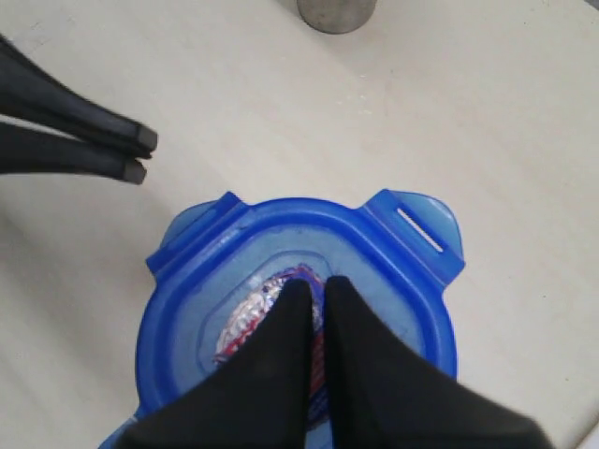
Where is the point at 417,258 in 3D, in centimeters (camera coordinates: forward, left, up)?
(13.8, -3.5, -1.6)

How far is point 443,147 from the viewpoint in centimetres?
33.8

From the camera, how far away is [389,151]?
337 mm

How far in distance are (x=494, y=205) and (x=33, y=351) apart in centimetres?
32.4

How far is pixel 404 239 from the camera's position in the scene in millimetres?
140

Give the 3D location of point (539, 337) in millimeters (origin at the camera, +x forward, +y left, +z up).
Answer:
(299, -154, -84)

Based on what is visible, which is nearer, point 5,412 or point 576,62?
point 5,412

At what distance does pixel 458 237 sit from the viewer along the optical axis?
0.146m

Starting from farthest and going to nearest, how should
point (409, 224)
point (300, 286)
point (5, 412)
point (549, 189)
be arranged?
point (549, 189), point (5, 412), point (409, 224), point (300, 286)

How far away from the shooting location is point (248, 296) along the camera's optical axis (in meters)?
0.134

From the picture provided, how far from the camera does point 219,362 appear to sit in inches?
5.09

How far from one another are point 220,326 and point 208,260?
2.0 cm

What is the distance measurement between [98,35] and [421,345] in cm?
35.5

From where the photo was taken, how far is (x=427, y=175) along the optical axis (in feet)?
1.087

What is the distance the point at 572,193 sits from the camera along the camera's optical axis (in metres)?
0.326

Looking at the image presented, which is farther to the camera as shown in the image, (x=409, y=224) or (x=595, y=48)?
(x=595, y=48)

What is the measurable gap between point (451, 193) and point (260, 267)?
0.227 metres

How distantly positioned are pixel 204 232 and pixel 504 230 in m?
0.246

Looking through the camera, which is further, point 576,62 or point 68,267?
point 576,62

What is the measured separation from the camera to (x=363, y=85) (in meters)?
0.353

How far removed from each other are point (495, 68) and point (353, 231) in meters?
0.278

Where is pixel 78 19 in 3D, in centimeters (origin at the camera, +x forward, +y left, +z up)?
(37.6, 17.8, 15.1)

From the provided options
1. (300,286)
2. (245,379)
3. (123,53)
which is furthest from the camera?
(123,53)
